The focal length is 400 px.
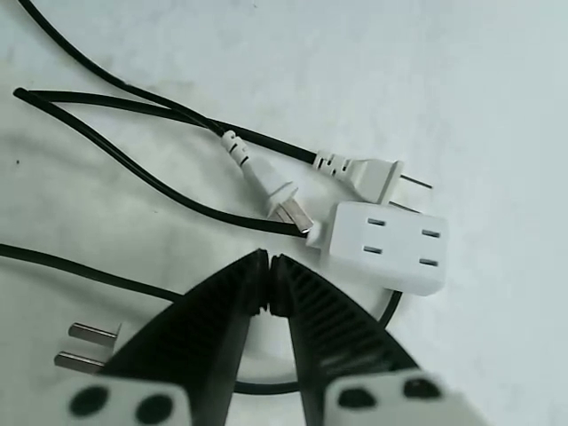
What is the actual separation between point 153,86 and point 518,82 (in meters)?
0.193

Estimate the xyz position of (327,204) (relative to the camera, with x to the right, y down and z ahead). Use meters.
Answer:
(0.022, -0.002, 0.186)

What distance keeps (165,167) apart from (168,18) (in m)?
0.079

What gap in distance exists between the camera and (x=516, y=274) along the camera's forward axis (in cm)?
18.7

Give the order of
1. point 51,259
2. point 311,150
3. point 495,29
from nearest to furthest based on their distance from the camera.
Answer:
point 51,259
point 311,150
point 495,29

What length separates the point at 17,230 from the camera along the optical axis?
163 millimetres

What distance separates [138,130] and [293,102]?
0.243 feet

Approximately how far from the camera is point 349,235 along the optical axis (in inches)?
6.39

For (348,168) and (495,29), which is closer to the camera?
(348,168)

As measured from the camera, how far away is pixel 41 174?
6.71 inches

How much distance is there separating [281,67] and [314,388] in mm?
160

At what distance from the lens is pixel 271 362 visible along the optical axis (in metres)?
0.163

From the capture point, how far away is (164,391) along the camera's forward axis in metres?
0.074

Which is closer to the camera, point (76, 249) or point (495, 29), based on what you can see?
point (76, 249)

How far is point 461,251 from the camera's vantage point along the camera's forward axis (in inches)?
7.36

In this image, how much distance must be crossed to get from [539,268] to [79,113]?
0.730 feet

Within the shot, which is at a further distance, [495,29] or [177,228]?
[495,29]

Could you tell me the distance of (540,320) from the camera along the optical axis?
0.182 m

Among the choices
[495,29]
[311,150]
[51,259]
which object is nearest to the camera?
[51,259]

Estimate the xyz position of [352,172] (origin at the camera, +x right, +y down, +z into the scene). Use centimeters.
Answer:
(3.4, -1.6, 18.4)

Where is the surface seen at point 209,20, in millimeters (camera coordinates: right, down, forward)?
(-35, -94, 204)

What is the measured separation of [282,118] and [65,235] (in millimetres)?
108

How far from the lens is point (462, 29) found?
0.226 meters
